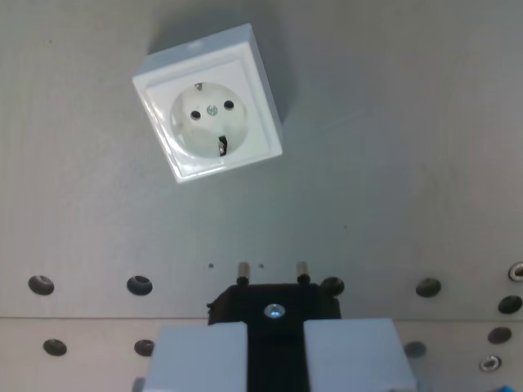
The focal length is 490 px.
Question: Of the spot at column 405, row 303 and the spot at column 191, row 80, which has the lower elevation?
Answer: The spot at column 405, row 303.

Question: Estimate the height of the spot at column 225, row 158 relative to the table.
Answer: 5.1 cm.

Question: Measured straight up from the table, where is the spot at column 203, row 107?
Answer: 3.5 cm.

